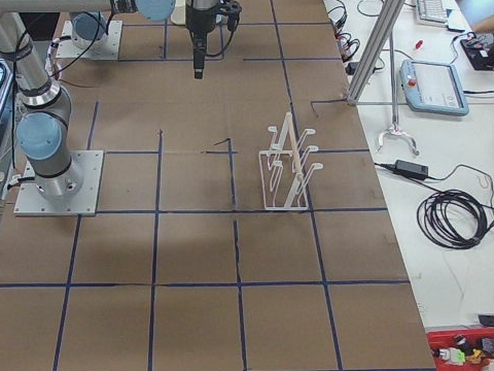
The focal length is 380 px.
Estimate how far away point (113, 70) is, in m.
1.504
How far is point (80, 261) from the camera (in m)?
1.099
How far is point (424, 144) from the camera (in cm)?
140.3
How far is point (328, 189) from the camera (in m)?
1.218
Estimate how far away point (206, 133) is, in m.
1.341
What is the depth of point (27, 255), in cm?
111.1
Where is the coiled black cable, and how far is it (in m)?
(451, 220), 1.215 m
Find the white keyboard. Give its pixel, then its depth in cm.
(432, 9), 176.5 cm
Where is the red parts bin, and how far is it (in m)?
(481, 368), 1.002 m
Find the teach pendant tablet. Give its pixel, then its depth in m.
(430, 88), 1.517 m
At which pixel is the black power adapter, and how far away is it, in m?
(406, 166), 1.324 m
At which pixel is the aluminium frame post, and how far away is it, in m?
(392, 8), 1.098 m
